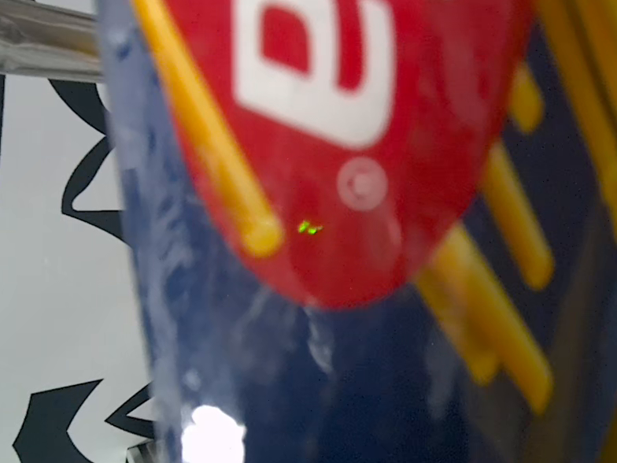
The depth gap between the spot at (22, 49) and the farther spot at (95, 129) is 22.6 cm.
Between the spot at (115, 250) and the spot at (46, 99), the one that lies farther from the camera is the spot at (115, 250).
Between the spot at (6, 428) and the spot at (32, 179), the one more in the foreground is the spot at (32, 179).
